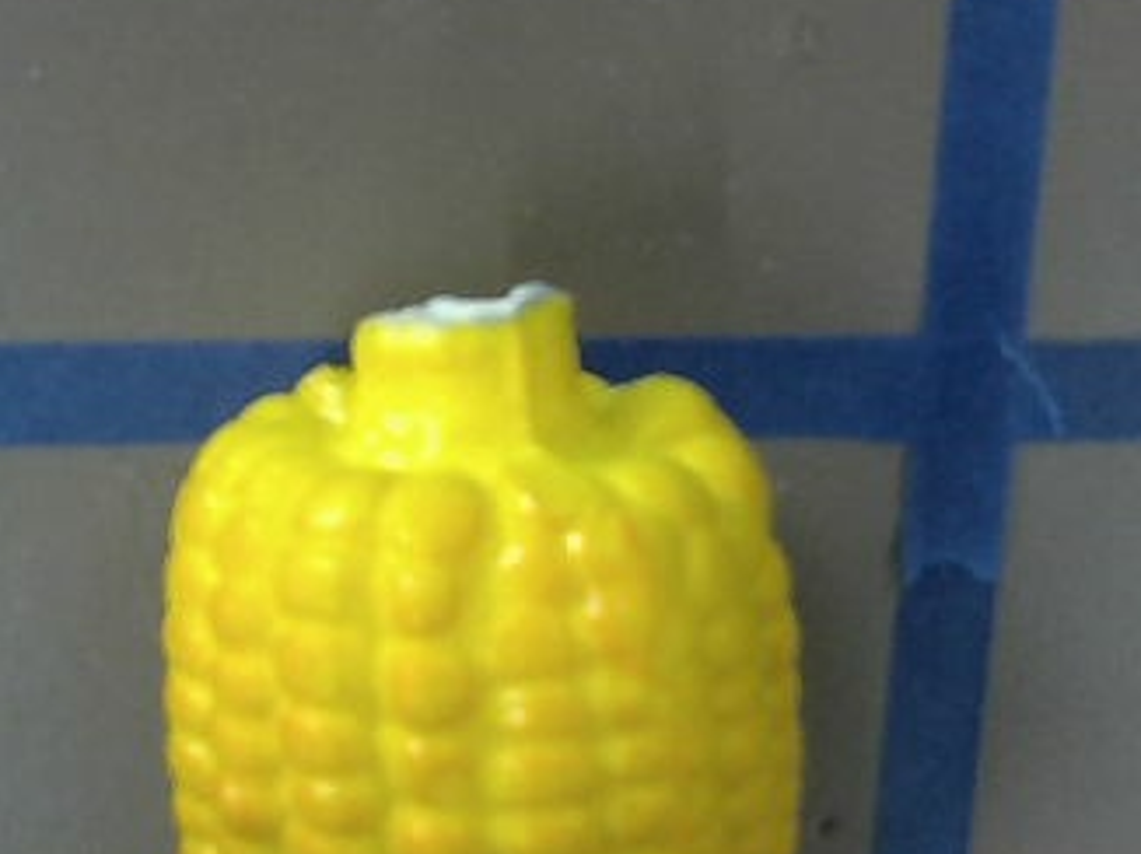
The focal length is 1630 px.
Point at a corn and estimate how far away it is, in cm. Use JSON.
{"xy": [477, 624], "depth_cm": 11.0}
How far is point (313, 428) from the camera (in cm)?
12.4
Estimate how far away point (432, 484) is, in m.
0.11
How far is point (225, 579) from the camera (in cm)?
11.8
